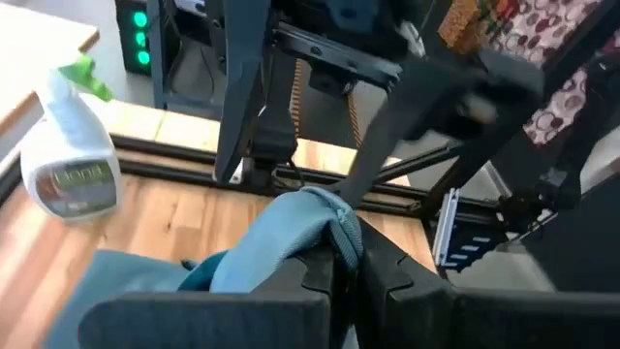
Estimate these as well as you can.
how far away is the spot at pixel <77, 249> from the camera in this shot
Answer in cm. Approx. 44.1cm.
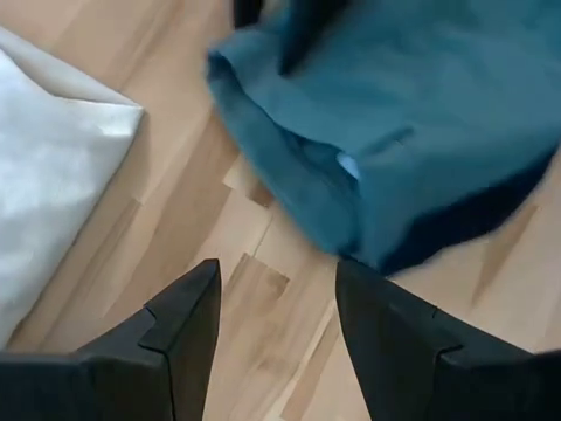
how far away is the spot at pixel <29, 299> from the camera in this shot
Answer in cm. Approx. 24.7cm.
